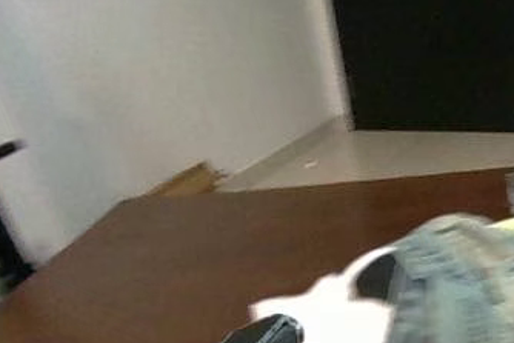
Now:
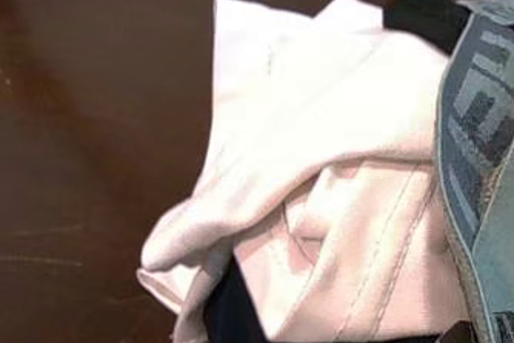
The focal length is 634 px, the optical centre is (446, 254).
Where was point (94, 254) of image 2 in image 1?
out of view
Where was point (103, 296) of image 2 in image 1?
out of view
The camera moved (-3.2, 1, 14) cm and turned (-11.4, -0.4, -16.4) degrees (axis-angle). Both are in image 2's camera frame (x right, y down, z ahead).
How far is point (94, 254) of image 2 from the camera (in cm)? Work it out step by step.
In image 1: out of view, so can't triangulate
Depth by eye ≈ 30.0 cm
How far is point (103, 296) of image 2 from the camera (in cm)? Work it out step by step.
In image 1: out of view, so can't triangulate
Depth by eye ≈ 28.1 cm
